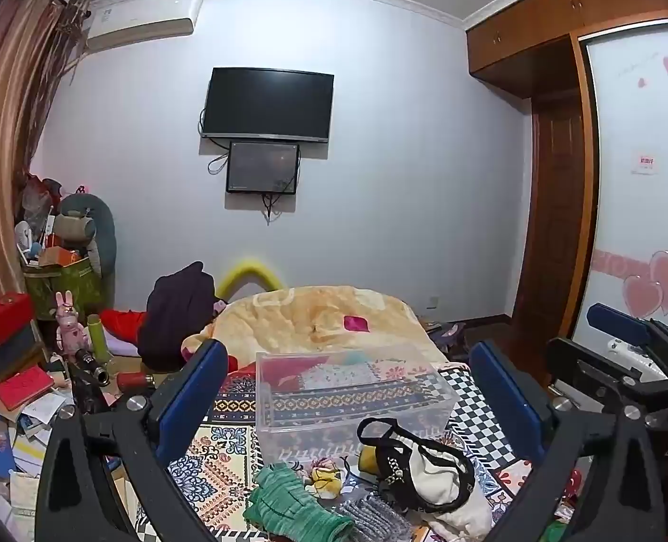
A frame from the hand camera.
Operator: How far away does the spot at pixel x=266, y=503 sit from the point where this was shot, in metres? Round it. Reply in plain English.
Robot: From the viewpoint of this photo, the spot at pixel x=266, y=503 is 0.2 meters away.
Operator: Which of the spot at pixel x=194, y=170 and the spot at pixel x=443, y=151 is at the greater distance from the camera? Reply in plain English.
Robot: Between the spot at pixel x=194, y=170 and the spot at pixel x=443, y=151, the one lying at greater depth is the spot at pixel x=443, y=151.
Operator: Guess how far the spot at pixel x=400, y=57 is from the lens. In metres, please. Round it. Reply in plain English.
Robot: From where the picture was taken, the spot at pixel x=400, y=57 is about 1.6 meters away.
